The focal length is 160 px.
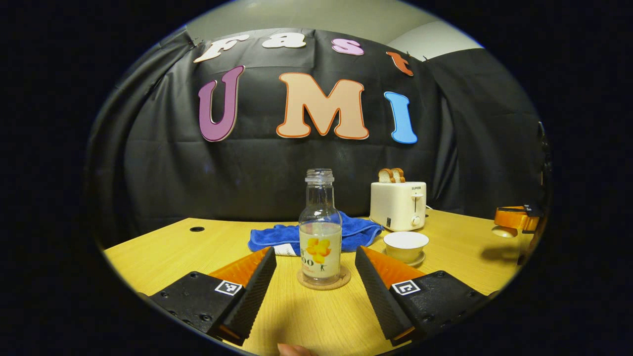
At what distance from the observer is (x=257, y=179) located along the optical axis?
0.527 metres

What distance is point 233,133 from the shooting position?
0.479 m

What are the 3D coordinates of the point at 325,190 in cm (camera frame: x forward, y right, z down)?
(20.0, 1.1, 1.4)

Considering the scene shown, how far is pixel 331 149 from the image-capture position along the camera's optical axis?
54.4 cm

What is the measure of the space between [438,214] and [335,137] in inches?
22.78

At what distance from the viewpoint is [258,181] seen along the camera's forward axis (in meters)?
0.529

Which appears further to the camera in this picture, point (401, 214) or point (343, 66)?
point (343, 66)

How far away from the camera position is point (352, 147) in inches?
21.95

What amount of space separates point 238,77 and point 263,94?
134 mm

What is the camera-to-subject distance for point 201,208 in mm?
506

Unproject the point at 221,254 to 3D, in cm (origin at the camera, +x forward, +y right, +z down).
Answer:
(27.9, -21.9, 19.5)

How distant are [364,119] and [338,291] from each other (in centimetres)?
61.4

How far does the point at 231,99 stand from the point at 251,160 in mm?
251

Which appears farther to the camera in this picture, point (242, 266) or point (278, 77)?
point (278, 77)

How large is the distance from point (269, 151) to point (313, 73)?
0.403 meters

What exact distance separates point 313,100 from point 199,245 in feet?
2.086

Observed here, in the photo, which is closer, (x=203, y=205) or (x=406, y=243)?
(x=406, y=243)

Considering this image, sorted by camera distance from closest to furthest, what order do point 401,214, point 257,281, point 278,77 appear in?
point 257,281, point 401,214, point 278,77

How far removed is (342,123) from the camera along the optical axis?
0.534m

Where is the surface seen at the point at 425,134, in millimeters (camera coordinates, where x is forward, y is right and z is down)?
(624, 544, -259)

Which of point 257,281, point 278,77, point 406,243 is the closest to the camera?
point 257,281

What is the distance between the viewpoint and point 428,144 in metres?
0.628

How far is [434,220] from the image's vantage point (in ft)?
1.514
